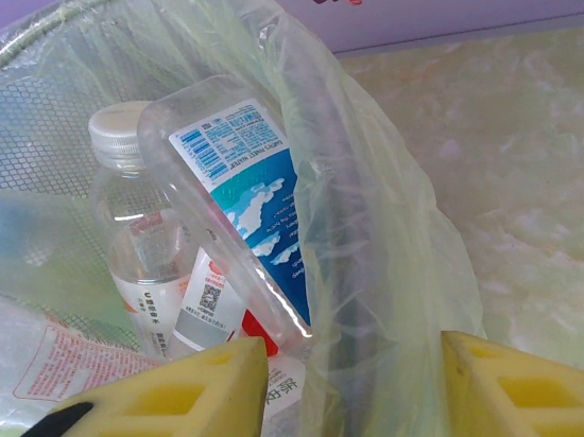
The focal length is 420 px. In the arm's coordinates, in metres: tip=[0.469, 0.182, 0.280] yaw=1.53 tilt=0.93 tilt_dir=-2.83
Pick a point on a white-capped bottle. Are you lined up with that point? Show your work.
White-capped bottle: pixel (152, 249)
Going straight down, the gripper lands at: (350, 353)
Error right in the picture ~ -0.149 m
Error up in the picture ~ 0.060 m
Picture right, in the arm's axes = (cos(yaw), sin(yaw)) = (cos(1.53), sin(1.53)) = (0.041, 0.999)
Picture up, in the arm's axes = (-sin(yaw), cos(yaw)) = (-0.999, 0.041)
Move = error right * picture right + error up * picture up = -0.149 * (0.041, 0.999) + 0.060 * (-0.999, 0.041) = (-0.066, -0.146) m
Target = tip + move = (0.469, 0.182) + (-0.066, -0.146) = (0.403, 0.036) m
Length of the move = sqrt((-0.066)**2 + (-0.146)**2) = 0.160 m
Lined up (within 0.02 m)? 0.160 >= 0.02, so no
